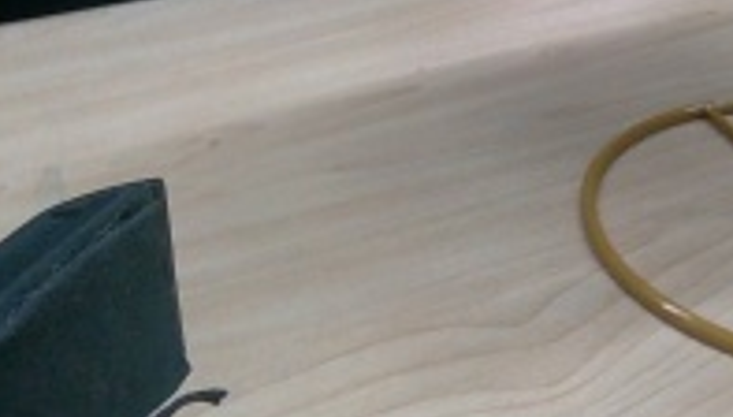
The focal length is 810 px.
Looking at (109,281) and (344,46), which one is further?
(344,46)

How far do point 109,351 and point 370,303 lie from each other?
167 millimetres

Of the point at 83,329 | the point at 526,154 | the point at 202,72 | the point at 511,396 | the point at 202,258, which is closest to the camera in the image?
the point at 83,329

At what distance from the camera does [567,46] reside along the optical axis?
39.1 cm

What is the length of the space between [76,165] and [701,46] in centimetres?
28.7

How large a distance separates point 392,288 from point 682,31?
0.784 ft

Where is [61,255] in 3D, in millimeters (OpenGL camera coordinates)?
(-28, -4, -80)

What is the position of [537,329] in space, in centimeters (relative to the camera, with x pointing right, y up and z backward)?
(5.0, -3.5, -22.9)

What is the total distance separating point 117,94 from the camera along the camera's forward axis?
0.397 m

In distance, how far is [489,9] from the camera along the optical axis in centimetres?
44.8

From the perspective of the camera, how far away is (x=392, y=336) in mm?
234

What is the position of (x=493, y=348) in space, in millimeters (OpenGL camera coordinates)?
(36, -39, -225)

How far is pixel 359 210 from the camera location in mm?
292

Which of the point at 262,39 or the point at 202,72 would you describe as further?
the point at 262,39

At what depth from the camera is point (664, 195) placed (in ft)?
0.902

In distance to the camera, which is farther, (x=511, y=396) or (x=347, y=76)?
(x=347, y=76)

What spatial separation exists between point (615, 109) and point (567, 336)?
14.2 centimetres

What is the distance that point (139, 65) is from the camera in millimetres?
427

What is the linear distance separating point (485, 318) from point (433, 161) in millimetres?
93

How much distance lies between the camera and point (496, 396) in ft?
0.689

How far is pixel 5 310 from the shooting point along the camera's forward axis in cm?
7.1

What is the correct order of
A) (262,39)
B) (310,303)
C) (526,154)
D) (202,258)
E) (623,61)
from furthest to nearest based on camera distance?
(262,39) > (623,61) > (526,154) > (202,258) > (310,303)

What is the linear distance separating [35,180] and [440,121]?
0.162m
